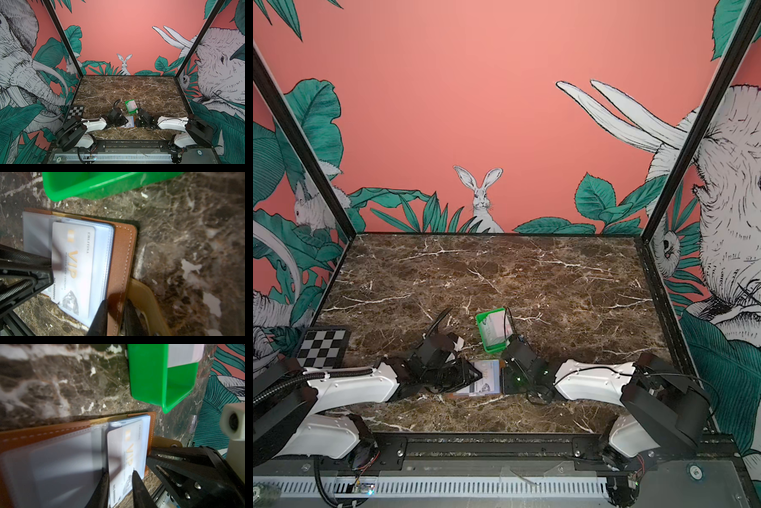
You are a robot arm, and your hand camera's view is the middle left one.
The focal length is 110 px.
(1) Hey, is the white card at (72, 261) within 0.04 m of your fingertips right now?
Solution: No.
(2) In the camera's picture, would you move the gripper up or down to point at the green tray at (71, 178)?
Solution: up
(3) Looking down from my wrist, is the green tray at (71, 178) off to my left?
Solution: Yes.
(4) How far ahead of your fingertips is the green tray at (71, 178), counting only the way the gripper faces, in m? Number only.
Solution: 0.033
